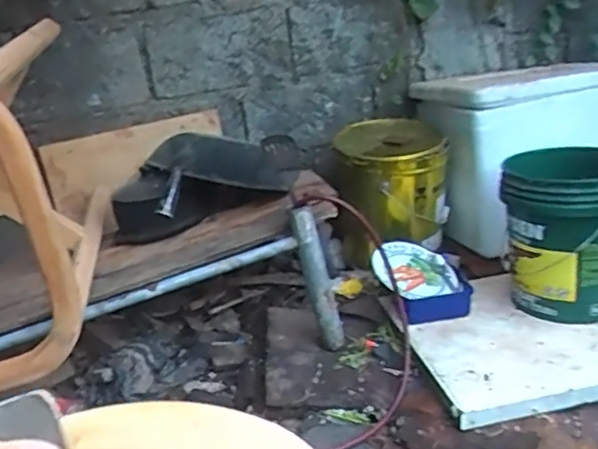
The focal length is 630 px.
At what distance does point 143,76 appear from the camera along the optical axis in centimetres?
168.1

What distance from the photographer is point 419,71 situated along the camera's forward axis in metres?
1.84

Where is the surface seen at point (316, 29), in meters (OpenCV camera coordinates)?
(0.050, -0.557, 1.798)

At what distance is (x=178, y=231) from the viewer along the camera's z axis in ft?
4.77

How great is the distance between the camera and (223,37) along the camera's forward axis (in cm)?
169.9

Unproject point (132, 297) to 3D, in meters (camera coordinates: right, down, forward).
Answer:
(-0.333, 0.145, 1.249)

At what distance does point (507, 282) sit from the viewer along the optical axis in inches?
58.30

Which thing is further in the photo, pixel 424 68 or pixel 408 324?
pixel 424 68

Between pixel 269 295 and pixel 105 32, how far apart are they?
0.79 meters

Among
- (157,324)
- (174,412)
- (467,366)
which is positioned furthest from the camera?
(157,324)

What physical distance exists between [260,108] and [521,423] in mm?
1073

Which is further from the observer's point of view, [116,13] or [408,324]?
[116,13]

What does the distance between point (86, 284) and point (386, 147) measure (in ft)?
2.59

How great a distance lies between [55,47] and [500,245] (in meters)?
1.22

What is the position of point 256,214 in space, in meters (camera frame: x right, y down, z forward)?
(-0.094, -0.023, 1.390)

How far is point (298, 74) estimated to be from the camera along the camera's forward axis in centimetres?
179.4

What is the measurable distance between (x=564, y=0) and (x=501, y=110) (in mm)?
528

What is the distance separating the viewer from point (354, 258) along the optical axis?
1.73m

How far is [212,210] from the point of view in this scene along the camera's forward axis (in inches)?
56.13

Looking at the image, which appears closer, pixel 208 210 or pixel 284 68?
pixel 208 210

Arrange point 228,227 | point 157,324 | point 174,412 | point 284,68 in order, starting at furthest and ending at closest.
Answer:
point 284,68
point 157,324
point 228,227
point 174,412

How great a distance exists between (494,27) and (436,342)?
97.3 cm

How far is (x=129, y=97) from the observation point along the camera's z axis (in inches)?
65.83
